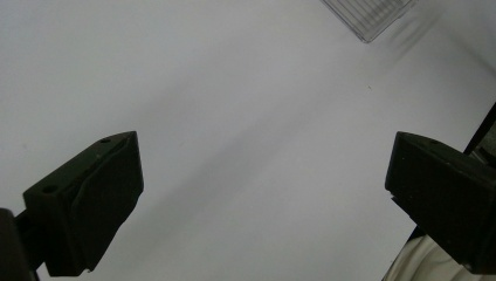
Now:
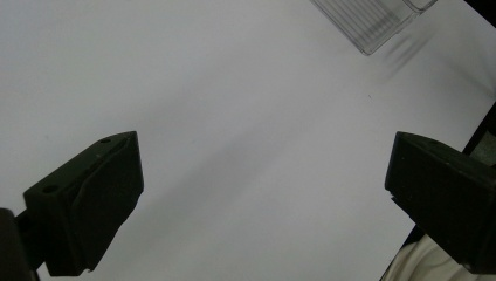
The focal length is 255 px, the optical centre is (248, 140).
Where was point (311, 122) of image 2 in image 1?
[308, 117]
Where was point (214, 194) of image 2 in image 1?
[206, 199]
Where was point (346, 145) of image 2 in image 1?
[345, 141]
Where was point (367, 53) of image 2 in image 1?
[367, 40]
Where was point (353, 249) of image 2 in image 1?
[353, 251]
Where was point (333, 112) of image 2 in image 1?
[332, 106]
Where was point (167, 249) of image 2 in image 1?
[158, 258]
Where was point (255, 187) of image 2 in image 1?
[249, 190]
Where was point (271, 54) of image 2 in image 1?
[264, 45]
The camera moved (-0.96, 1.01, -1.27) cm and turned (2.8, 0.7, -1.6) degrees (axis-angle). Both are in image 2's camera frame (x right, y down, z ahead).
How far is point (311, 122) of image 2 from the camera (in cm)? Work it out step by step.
In image 1: (308, 117)
Lens distortion: small
Corrected for the turn = (308, 117) rotated by (-2.8, -0.7, 1.6) degrees = (305, 131)
Parallax in y = 131 - 122 = 9 px, too small to triangulate
Depth: about 25.8 cm
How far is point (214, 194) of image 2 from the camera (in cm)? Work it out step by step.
In image 1: (206, 199)
Lens distortion: small
Corrected for the turn = (206, 199) rotated by (-2.8, -0.7, 1.6) degrees = (200, 211)
Parallax in y = 211 - 194 = 17 px
Pixels from centre = 211 - 140 = 71 px
Depth = (focal length * move down - pixels from centre * move ahead) / parallax = (255 * 1.01 - 71 * (-1.27)) / 17 = (257.55 - (-90.17)) / 17 = 347.72 / 17 = 20.5 cm
